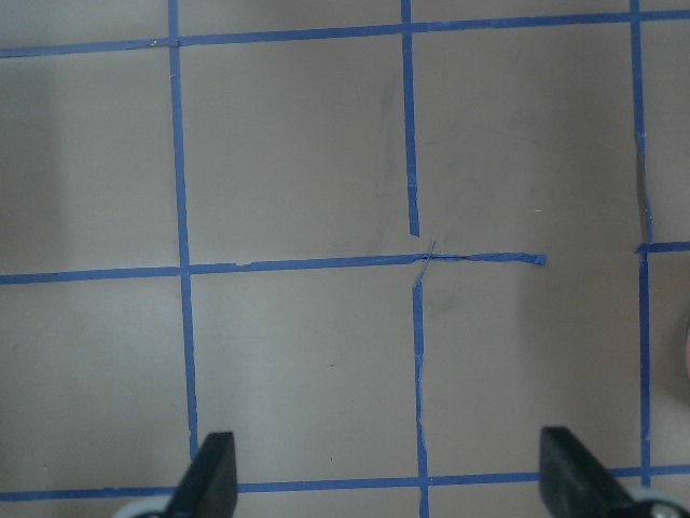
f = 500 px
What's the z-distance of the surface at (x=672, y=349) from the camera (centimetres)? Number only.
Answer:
52.9
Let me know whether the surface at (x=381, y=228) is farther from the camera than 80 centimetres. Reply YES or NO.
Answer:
NO
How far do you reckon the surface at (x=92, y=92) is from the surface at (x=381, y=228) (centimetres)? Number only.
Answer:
33.6
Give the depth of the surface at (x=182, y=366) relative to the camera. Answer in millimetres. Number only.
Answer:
537
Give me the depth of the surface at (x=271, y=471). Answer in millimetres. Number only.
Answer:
540
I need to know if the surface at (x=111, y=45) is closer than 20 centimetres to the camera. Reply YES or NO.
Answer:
NO
